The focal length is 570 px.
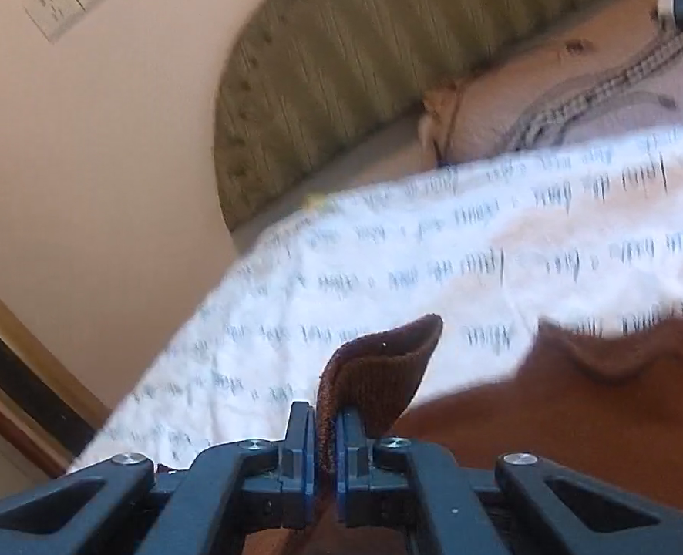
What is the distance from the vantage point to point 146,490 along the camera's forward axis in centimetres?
8.1

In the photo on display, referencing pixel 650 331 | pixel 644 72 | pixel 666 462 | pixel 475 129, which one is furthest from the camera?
pixel 475 129

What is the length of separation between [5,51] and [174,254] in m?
0.507

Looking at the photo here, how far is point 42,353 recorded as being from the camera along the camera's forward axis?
94.3 centimetres

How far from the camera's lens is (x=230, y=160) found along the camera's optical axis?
3.191 ft

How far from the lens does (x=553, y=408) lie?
0.322 meters

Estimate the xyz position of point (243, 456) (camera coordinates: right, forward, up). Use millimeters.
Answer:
(-17, 93, -30)

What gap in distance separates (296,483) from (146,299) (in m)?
1.047

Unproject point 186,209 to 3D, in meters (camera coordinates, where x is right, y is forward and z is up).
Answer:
(-0.283, 1.026, 0.126)

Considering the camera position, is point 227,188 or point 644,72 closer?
point 644,72

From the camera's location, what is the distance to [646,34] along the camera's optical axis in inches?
29.29

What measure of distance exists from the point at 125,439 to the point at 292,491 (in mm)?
555

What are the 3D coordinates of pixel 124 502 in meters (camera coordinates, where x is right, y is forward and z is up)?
(-0.031, 0.074, -0.033)

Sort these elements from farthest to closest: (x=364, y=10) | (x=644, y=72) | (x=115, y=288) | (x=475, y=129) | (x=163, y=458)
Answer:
(x=115, y=288)
(x=364, y=10)
(x=475, y=129)
(x=644, y=72)
(x=163, y=458)

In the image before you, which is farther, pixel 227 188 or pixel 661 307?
pixel 227 188

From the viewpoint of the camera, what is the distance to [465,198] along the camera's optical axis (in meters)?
0.529

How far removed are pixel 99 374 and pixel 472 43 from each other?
963mm

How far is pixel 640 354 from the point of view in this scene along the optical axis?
29.8 cm

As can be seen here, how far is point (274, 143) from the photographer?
0.970m

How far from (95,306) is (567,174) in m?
0.904

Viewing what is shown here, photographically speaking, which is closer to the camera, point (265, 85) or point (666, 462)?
point (666, 462)

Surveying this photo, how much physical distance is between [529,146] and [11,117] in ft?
2.835

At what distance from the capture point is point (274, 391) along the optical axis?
18.76 inches
